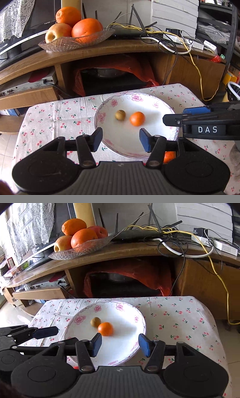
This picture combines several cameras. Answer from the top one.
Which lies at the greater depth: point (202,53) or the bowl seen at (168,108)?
point (202,53)
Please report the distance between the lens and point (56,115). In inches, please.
approx. 10 in
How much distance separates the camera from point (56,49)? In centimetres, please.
approx. 24 cm
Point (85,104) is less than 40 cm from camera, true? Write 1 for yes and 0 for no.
1
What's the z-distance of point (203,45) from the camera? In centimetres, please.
approx. 43 cm
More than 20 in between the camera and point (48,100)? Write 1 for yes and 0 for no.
0
